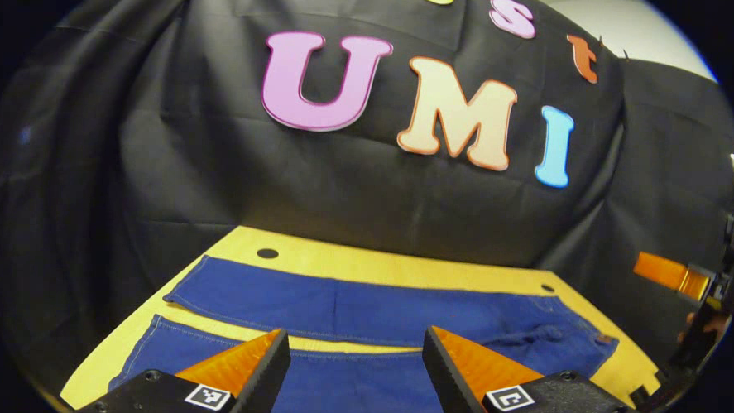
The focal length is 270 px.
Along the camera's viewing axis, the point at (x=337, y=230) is 666 mm out.
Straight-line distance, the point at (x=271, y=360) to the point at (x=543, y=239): 831 mm.
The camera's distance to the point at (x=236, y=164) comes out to 591 mm.
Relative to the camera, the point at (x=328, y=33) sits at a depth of 498 mm.
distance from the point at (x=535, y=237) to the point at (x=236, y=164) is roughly 865 mm
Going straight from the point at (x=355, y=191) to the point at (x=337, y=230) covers 127 mm.
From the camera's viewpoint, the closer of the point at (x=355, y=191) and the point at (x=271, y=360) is the point at (x=271, y=360).
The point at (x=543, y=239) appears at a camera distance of 682 mm.
